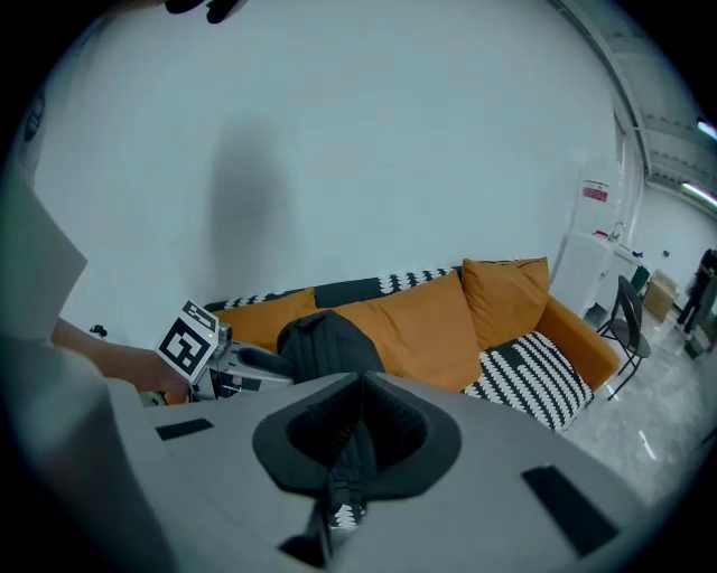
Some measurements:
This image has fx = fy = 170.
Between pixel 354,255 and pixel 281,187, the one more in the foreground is pixel 281,187.
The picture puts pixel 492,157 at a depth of 18 inches.
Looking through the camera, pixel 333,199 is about 19 inches away.
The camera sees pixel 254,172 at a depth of 16 inches.
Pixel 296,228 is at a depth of 21 inches.
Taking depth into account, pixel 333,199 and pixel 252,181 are 10 inches apart.
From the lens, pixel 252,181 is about 17 inches away.
